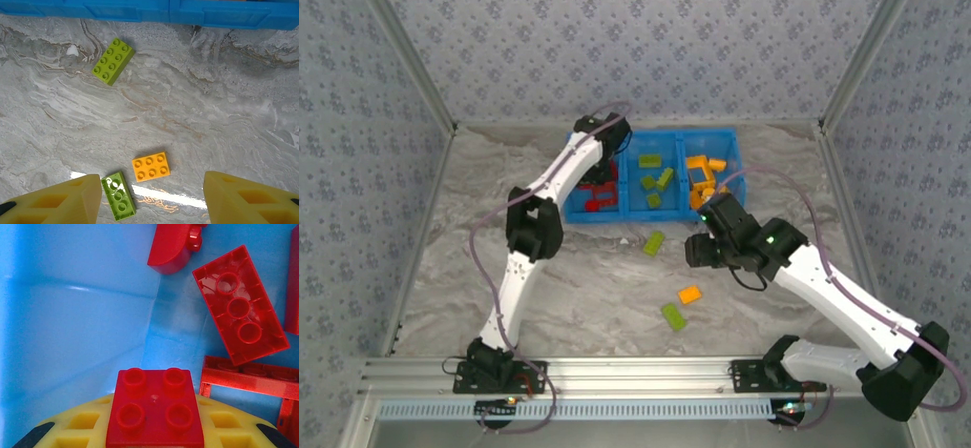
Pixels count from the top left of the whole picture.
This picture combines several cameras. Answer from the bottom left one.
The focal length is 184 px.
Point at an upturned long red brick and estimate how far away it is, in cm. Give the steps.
Position in the image: (240, 303)
Edges: (218, 258), (262, 356)
Span in the image = √((262 - 218)² + (356 - 258)²) = 107 px
True span ≈ 6.5 cm
Depth = focal length · true span / span in the image = 184 · 6.5 / 107 = 11.2 cm
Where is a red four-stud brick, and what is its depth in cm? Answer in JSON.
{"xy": [155, 410], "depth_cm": 5.8}
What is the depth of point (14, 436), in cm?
6.1
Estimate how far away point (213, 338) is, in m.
0.135
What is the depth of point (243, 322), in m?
0.112
